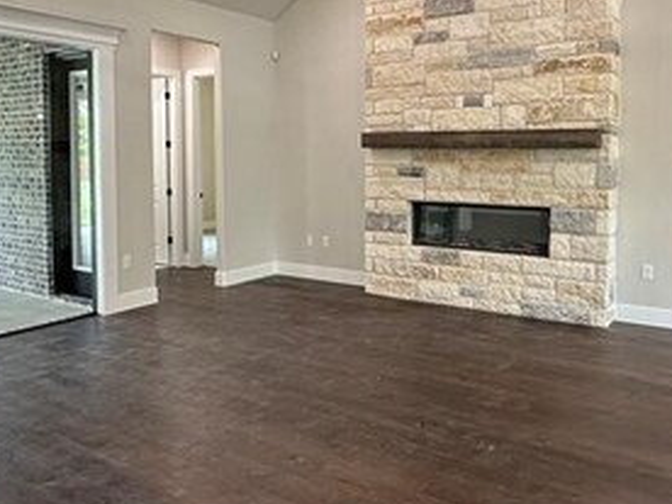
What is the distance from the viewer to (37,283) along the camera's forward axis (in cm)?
592

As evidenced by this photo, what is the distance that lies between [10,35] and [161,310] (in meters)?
2.60

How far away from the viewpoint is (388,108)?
5896 millimetres

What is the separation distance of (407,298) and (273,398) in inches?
103

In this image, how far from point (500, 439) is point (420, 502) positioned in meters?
0.71

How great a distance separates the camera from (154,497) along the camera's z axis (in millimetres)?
2745

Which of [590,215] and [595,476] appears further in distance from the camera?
[590,215]

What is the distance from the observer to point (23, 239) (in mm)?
5804

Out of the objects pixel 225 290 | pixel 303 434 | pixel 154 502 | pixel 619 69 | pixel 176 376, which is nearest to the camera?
pixel 154 502

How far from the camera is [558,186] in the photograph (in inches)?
202

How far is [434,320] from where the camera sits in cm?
541

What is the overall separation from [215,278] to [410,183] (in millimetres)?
2486

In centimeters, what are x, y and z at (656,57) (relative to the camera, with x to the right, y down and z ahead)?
(258, -158, 483)

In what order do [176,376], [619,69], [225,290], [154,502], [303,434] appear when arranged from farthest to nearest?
[225,290] > [619,69] > [176,376] > [303,434] > [154,502]

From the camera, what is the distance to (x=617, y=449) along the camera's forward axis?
3069 mm

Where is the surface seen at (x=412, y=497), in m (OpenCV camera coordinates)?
(0.32, 0.99, 2.70)

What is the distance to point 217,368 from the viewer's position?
429cm

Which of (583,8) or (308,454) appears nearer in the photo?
(308,454)

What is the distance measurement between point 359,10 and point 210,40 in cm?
158

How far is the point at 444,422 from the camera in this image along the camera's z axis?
11.2 ft

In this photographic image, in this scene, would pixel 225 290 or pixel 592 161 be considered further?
pixel 225 290

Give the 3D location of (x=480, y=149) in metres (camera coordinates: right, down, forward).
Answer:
(1.29, -0.93, 5.47)

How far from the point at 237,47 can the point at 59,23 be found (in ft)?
6.77
